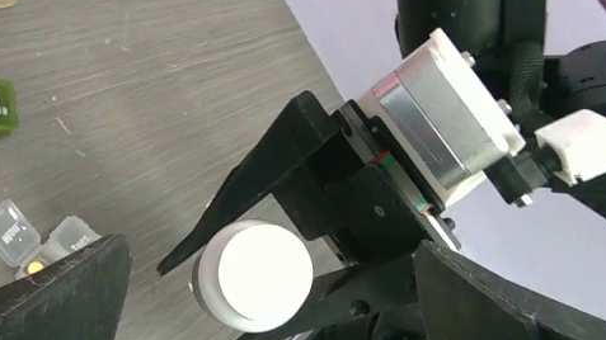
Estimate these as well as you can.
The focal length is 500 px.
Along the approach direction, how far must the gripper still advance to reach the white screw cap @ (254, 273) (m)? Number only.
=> 0.020
